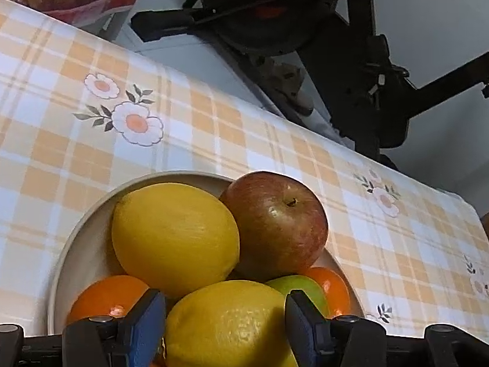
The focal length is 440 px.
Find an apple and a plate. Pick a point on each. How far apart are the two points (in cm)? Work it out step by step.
Apple: pixel (277, 225), depth ≈ 22.4 cm
Plate: pixel (85, 237), depth ≈ 19.7 cm
Difference in the image plane ≈ 9.3 cm
Depth difference = 22.4 − 19.7 = 2.7 cm
Straight-line distance = √(difference in the image plane² + depth difference²) = √(9.3² + 2.7²) = 9.7 cm
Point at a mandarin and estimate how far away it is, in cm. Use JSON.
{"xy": [105, 298], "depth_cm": 17.2}
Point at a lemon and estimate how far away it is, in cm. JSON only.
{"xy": [227, 342], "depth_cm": 14.8}
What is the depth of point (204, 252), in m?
0.19
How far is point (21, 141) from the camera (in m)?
0.23
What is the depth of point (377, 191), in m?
0.43
